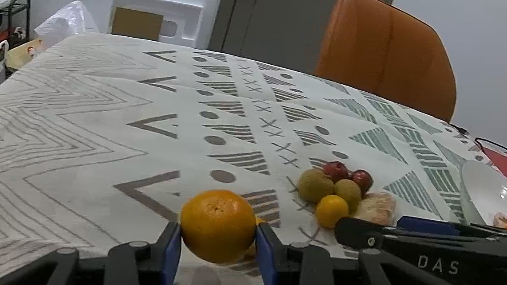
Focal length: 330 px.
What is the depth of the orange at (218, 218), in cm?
15.2
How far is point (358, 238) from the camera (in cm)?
17.8
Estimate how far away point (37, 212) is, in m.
0.18
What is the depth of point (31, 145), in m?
0.22
